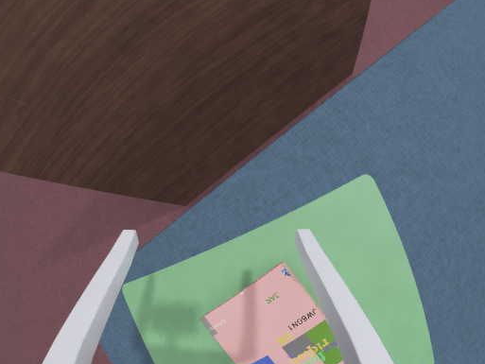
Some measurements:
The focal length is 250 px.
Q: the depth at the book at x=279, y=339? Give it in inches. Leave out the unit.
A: 9.9
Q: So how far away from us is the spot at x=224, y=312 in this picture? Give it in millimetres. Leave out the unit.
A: 269
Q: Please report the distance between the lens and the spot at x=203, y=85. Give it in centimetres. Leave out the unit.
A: 59.5
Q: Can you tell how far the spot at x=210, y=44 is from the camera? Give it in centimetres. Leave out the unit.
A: 49.1
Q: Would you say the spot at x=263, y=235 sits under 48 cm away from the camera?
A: yep
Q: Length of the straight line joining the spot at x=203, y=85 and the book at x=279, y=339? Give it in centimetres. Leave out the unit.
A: 56.3
